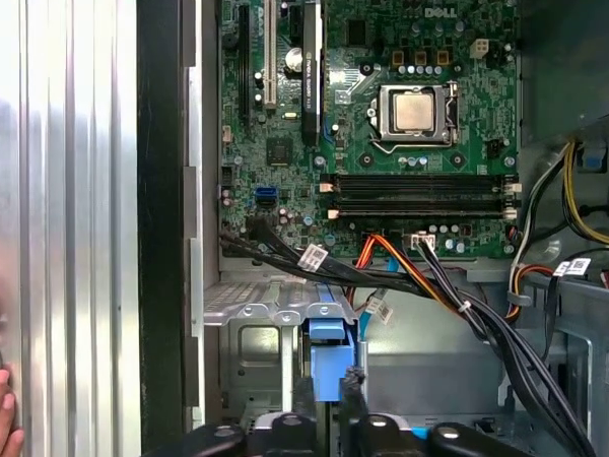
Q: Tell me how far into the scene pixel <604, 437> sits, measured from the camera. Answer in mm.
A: Roughly 190 millimetres
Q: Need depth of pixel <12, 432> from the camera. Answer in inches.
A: Roughly 13.5 inches
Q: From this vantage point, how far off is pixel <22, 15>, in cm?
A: Roughly 34.6 centimetres
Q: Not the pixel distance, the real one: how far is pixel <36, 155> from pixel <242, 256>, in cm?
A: Roughly 20.3 centimetres
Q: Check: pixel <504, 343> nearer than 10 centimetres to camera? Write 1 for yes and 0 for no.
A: 0
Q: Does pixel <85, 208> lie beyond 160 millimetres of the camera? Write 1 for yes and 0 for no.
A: 1
